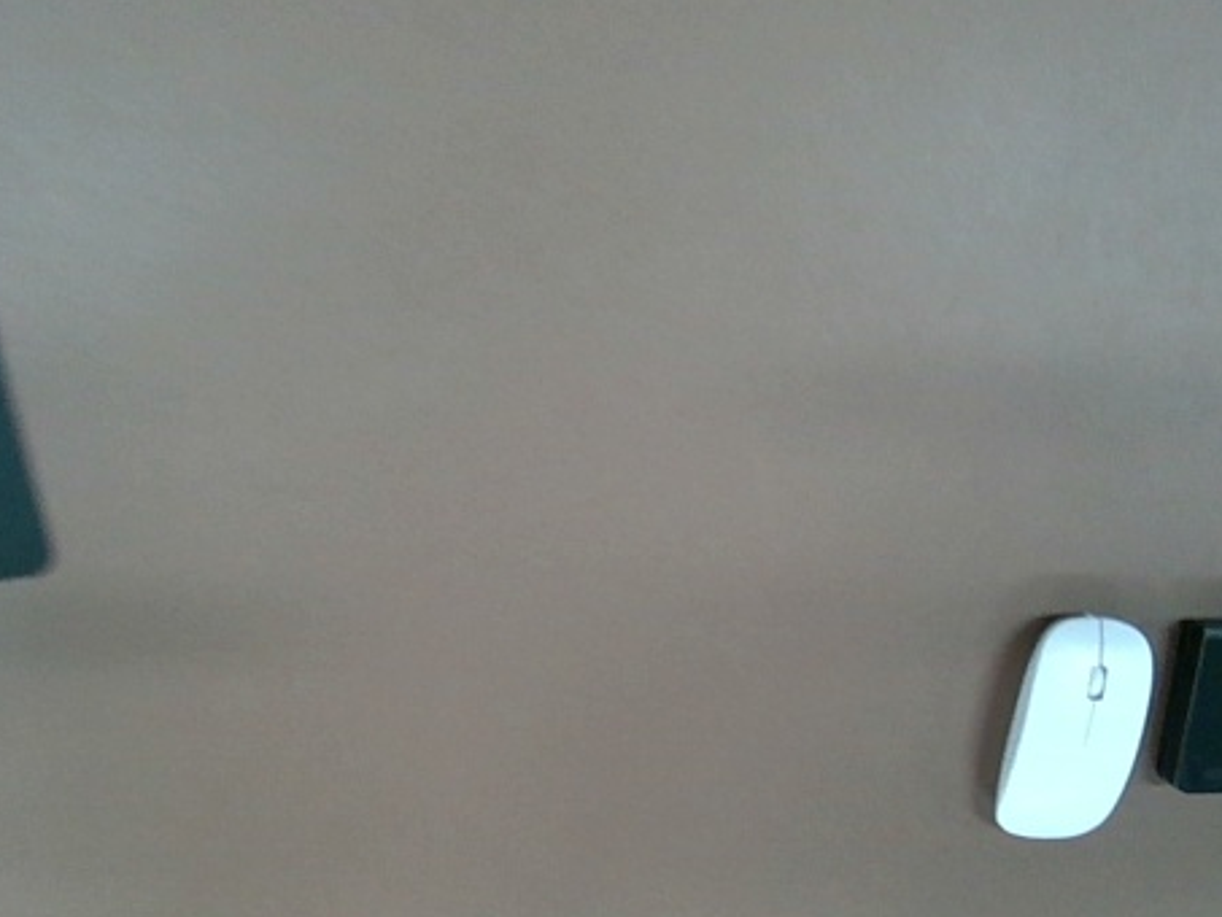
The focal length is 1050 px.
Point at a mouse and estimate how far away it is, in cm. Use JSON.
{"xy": [1085, 694], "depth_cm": 46.7}
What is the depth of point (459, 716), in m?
0.48
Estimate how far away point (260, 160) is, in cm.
40.2
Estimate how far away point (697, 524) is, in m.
0.46
